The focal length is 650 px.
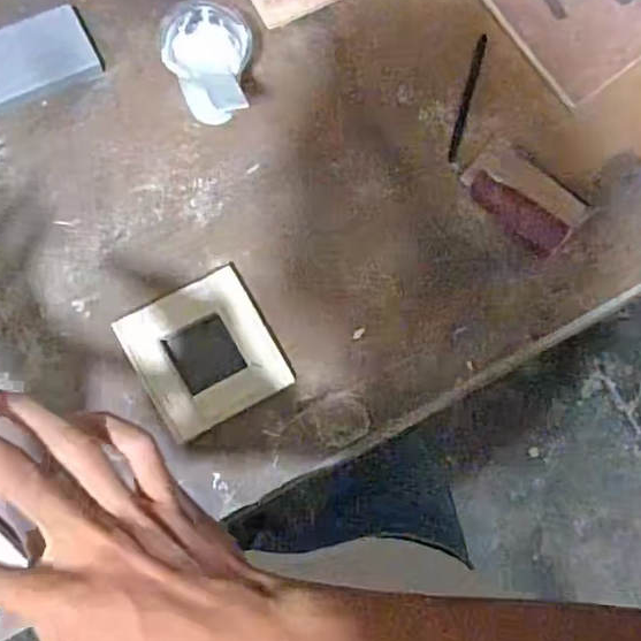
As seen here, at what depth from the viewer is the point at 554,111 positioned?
0.64 meters

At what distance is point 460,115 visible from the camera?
635 millimetres

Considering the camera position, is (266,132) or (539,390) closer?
(266,132)

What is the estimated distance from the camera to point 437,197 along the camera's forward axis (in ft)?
2.03

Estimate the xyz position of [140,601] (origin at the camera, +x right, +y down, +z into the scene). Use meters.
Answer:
(-0.075, 0.118, 0.268)

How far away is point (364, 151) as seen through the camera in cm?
63.3

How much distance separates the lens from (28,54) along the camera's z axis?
0.60 metres

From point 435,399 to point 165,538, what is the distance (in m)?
0.36

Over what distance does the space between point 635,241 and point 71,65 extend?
55.5 cm

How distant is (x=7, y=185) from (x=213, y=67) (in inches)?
8.20

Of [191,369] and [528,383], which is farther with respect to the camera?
[528,383]

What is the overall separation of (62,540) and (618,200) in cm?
57.1

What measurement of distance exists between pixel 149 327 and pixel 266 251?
12.6 centimetres

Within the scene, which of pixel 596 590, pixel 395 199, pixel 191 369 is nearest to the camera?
pixel 191 369

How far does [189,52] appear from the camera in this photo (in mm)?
558

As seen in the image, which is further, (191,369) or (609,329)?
(609,329)

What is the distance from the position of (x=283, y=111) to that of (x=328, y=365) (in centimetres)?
24.7

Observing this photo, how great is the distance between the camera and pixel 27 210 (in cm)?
58.4

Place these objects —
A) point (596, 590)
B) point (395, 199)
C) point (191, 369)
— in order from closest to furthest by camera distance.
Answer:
1. point (191, 369)
2. point (395, 199)
3. point (596, 590)

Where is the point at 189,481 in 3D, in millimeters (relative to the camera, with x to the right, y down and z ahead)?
(-110, 137, 545)

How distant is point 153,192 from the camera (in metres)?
0.60

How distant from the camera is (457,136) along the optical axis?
0.63 m

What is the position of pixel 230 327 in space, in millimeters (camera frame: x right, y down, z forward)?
(-77, 7, 565)
